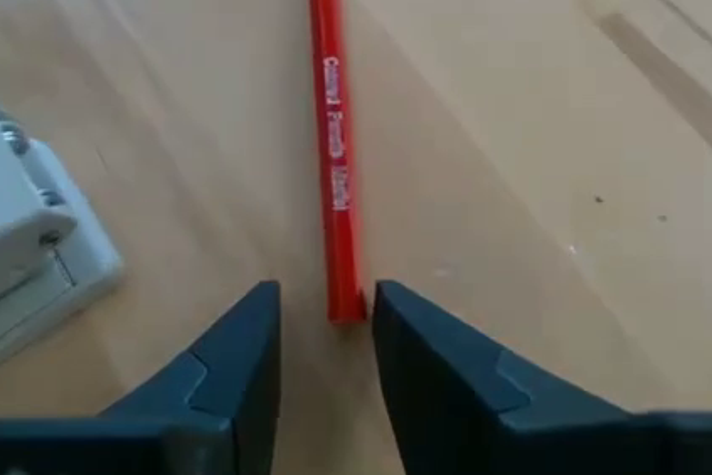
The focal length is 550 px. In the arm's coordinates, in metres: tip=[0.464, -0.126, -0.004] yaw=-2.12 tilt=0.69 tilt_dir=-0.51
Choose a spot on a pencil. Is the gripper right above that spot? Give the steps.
Pencil: at (327, 125)
Going straight down, the gripper lands at: (335, 303)
Error right in the image ≈ 0.000 m
Error up in the image ≈ 0.039 m
Image right, in the arm's axes = (cos(yaw), sin(yaw)) = (cos(-2.12), sin(-2.12)) = (-0.522, -0.853)
Image up, in the arm's axes = (-sin(yaw), cos(yaw)) = (0.853, -0.522)
Move = error right × image right + error up × image up = 0.000 × (-0.522, -0.853) + 0.039 × (0.853, -0.522) = (0.033, -0.020) m
New position = tip + move = (0.464, -0.126) + (0.033, -0.020) = (0.497, -0.146) m
Length of the move = √(0.033² + (-0.020)²) = 0.039 m
Lined up (within 0.02 m)? 0.039 ≥ 0.02, so no
